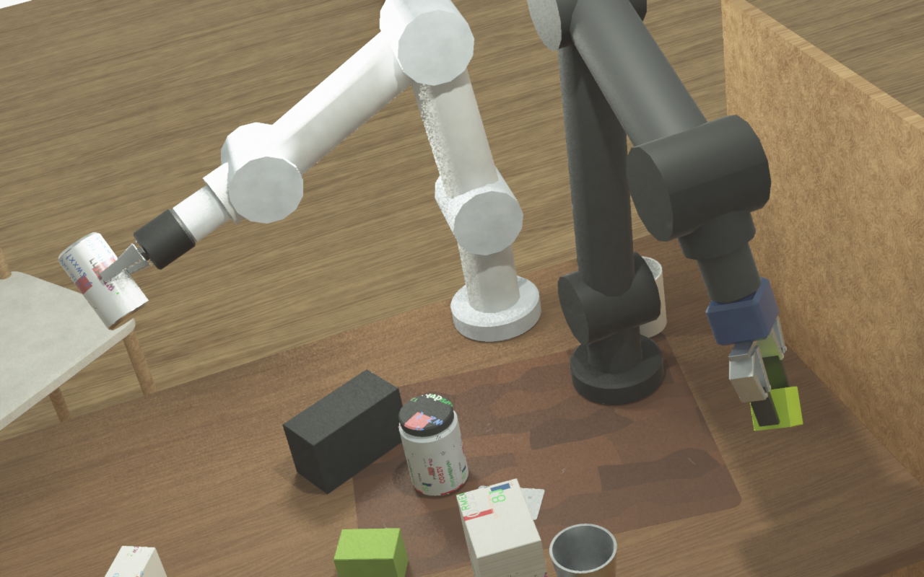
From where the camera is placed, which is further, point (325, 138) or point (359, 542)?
point (325, 138)

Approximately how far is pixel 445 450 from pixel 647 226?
0.480 metres

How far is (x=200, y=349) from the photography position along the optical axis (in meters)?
3.293

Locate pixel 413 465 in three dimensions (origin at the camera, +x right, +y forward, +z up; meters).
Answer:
(-0.061, 1.676, -0.223)

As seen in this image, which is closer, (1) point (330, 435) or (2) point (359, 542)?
(2) point (359, 542)

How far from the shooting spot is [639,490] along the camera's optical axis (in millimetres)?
1650

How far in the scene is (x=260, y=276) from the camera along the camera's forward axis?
3.529m

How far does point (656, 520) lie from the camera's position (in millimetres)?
1603

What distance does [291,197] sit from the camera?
1.813 metres

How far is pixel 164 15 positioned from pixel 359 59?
374.2cm

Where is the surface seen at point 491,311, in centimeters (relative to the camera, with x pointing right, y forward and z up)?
(4.4, 195.1, -3.4)

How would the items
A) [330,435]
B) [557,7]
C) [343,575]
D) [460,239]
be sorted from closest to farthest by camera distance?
1. [557,7]
2. [343,575]
3. [330,435]
4. [460,239]

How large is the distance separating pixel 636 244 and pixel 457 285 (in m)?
1.276

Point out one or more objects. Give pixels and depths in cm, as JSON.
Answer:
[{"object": "can", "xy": [99, 293], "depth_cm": 177.1}, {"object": "block", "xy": [371, 553], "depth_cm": 155.4}]

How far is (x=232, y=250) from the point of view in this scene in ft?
12.019

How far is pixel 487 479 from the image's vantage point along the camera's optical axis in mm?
1709

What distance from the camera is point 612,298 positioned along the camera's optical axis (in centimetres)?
171.6

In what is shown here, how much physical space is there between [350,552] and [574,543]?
0.269 meters
